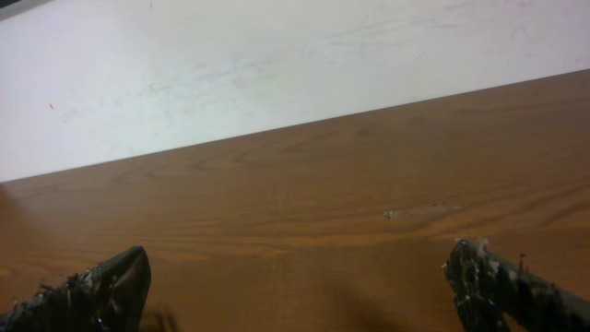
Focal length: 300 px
Input: How far away from the viewer does the point at column 416, row 301 sit? In centimeters, please. Use a full sentence.
Output: From where the picture was taken, the point at column 416, row 301 is about 24.8 centimeters away.
Input: How far away from the viewer does the point at column 206, row 287 sit? In centimeters, please. Use a full sentence.
Output: From where the picture was taken, the point at column 206, row 287 is about 32.1 centimeters away.
Input: How far away from the viewer does the point at column 406, row 108 sit? In centimeters, please. Use a full sentence.
Output: From where the picture was taken, the point at column 406, row 108 is about 55.5 centimeters away.
Input: How far away from the viewer does the point at column 338, row 148 sit? In centimeters, please. Use a full sentence.
Output: From where the picture was taken, the point at column 338, row 148 is about 49.5 centimeters away.
Input: How far away from the viewer does the point at column 350, row 74 sit? In centimeters, please. Use a full sentence.
Output: From where the picture was taken, the point at column 350, row 74 is about 56.4 centimeters away.
Input: How far away from the viewer does the point at column 472, row 198 sit? In centimeters, please. Use a full sentence.
Output: From where the picture was taken, the point at column 472, row 198 is about 32.8 centimeters away.
Input: Give the 3D distance separating the point at column 206, row 287 and the point at column 350, row 74. In centimeters, please. Use a full sentence.
Output: The point at column 350, row 74 lies at a distance from the point at column 206, row 287 of about 43.8 centimeters.
Input: Along the viewing direction, how far away is the point at column 522, row 111? In centimeters, please. Use a full sentence.
Output: Measured from the camera, the point at column 522, row 111 is 44.6 centimeters away.
